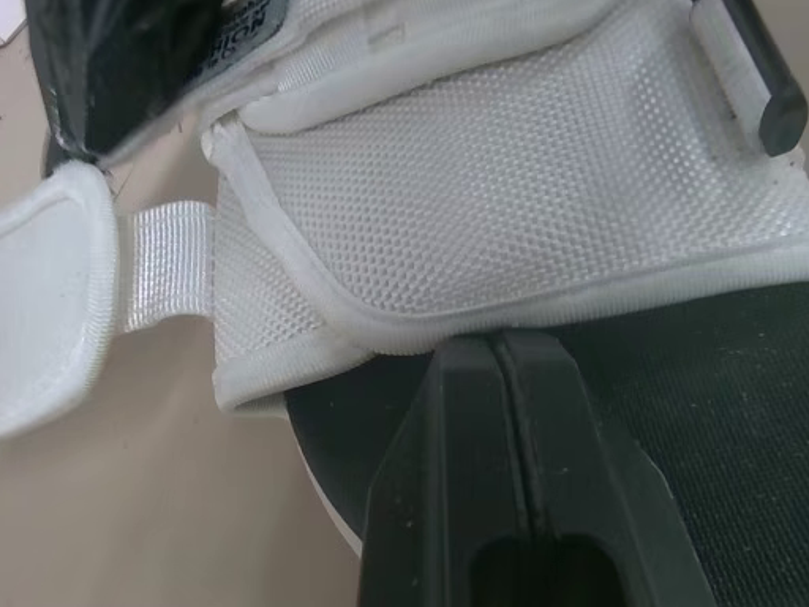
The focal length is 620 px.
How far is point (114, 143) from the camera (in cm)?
13.1
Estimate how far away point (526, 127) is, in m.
0.097
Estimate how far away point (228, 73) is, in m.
0.124
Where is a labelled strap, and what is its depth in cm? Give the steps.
Position in the image: (168, 242)
Edges: (165, 319), (166, 205)
Size in pixels = √((166 - 165)² + (319 - 205)²) = 114 px
Actual size ≈ 2.6 cm
Depth = focal length × actual size / size in pixels = 620 × 2.6 / 114 = 14.1 cm
